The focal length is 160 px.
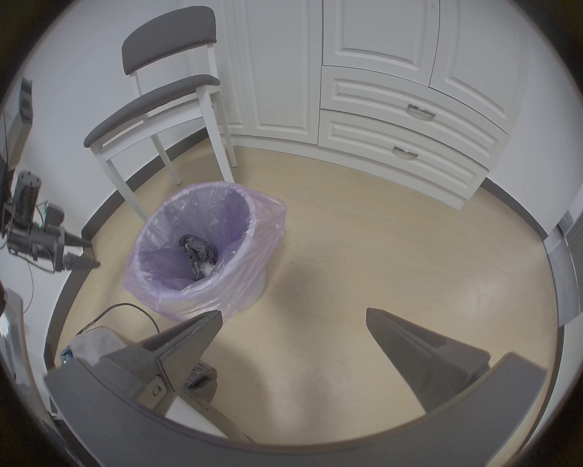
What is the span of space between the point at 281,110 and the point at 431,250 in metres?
0.877

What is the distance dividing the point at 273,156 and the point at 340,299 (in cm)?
78.4

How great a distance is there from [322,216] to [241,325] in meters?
0.417

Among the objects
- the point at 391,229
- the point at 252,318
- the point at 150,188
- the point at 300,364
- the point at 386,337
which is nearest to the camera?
the point at 386,337

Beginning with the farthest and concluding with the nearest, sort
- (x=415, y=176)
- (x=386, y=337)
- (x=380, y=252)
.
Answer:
(x=415, y=176)
(x=380, y=252)
(x=386, y=337)

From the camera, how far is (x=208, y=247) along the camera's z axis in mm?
299

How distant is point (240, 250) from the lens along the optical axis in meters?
0.196

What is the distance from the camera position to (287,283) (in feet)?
1.351

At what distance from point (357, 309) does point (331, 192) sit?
0.448 m

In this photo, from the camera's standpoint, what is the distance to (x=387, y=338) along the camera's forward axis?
2.68 inches

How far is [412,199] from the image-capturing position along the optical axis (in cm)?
59.9

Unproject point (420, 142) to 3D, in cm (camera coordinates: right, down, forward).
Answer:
(51.5, -36.5, 46.5)

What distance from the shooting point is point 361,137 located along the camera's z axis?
585mm

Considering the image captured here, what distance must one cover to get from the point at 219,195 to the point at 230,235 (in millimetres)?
86

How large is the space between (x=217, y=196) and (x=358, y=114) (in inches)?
24.57

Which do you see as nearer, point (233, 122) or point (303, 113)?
point (303, 113)

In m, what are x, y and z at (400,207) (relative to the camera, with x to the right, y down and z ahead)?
(0.453, -0.110, 0.569)

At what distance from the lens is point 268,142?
0.831 metres

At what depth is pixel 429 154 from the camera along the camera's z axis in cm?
47.7

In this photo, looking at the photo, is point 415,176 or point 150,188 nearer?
point 415,176

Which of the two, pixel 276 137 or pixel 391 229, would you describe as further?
pixel 276 137

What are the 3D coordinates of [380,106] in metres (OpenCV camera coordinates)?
(0.337, -0.482, 0.444)

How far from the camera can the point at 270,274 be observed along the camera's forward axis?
0.427m
